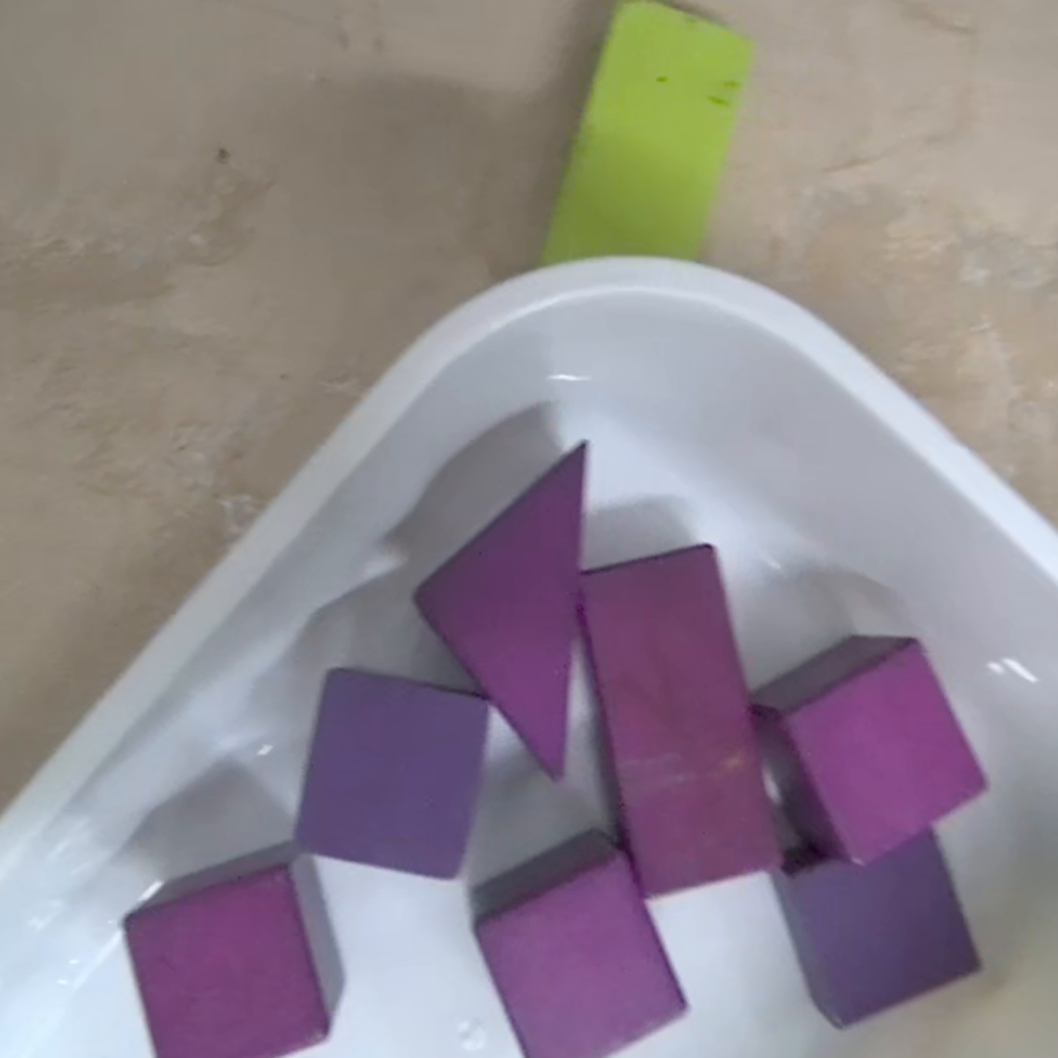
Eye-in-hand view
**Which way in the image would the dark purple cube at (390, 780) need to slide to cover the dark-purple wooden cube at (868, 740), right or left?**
right

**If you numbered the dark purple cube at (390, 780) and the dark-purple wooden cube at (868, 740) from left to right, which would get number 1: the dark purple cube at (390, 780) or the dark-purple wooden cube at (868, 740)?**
the dark purple cube

